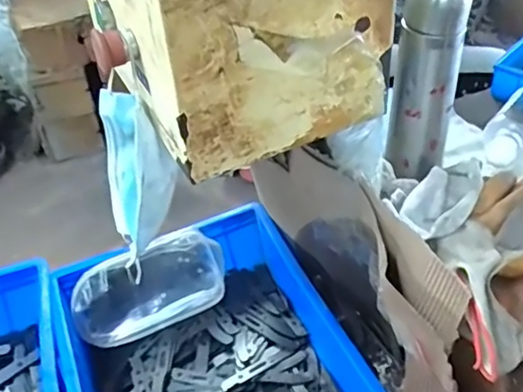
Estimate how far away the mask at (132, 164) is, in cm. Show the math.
Edge pixels: (111, 73), (139, 283)
Actual span ≈ 20.3 cm
Span in the image = √((139 - 111)² + (283 - 73)²) = 212 px
Focal length ≈ 580 px
Depth = focal length · actual span / span in the image = 580 · 20.3 / 212 = 55.5 cm
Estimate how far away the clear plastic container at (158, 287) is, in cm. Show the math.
Edge pixels: (73, 321), (223, 257)
Actual span ≈ 21.8 cm
Span in the image = √((223 - 73)² + (321 - 257)²) = 163 px
Depth = focal length · actual span / span in the image = 580 · 21.8 / 163 = 77.6 cm
